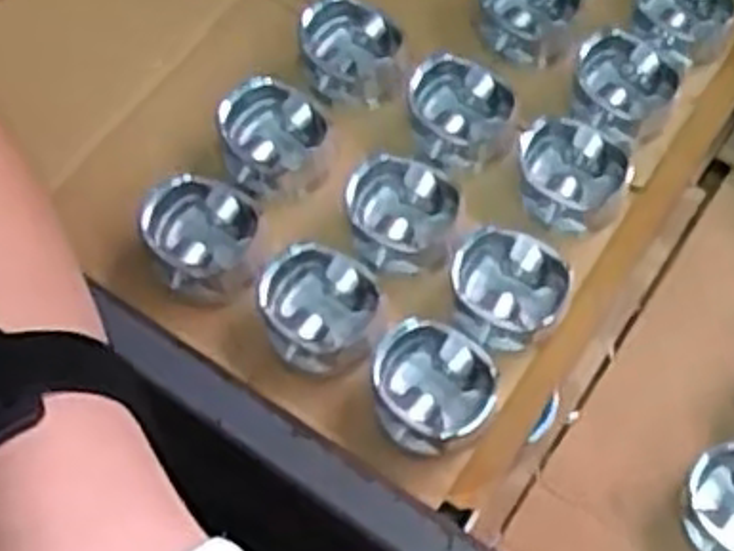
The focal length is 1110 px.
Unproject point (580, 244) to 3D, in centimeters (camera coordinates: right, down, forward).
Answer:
(14.7, -2.0, 76.1)

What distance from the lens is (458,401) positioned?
2.305 ft

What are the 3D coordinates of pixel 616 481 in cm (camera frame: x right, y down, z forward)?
(17.8, 14.6, 79.7)

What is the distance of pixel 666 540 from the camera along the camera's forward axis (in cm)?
74.1

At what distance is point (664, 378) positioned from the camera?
2.594 feet

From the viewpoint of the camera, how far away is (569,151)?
753 millimetres

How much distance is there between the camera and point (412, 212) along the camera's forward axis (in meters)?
0.756

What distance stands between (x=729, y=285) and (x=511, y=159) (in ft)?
0.625

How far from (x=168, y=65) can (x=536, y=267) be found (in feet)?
1.065

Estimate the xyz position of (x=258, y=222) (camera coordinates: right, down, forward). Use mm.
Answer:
(-69, -36, 750)

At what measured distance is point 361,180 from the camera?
0.749 metres

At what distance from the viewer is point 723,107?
81.2 cm

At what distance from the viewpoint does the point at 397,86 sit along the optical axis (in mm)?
785

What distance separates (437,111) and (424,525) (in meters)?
0.428

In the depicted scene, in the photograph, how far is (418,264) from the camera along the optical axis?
0.735 metres
